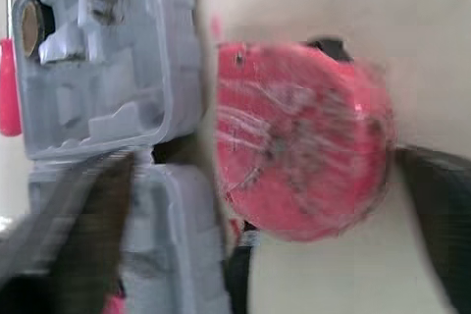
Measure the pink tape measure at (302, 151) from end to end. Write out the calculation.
Actual size ~ 5.2 cm
Edge pixels: (299, 241), (307, 46)
Size in pixels = sqrt((307 - 299)**2 + (241 - 46)**2) = 195 px
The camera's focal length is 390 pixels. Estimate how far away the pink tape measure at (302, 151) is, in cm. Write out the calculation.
Distance from the camera = focal length * actual size / size in pixels = 390 * 5.2 / 195 = 10.4 cm
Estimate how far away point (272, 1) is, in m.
0.123
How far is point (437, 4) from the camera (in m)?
0.087
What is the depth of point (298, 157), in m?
0.104
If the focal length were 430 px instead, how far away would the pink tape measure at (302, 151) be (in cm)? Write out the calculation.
Distance from the camera = focal length * actual size / size in pixels = 430 * 5.2 / 195 = 11.5 cm
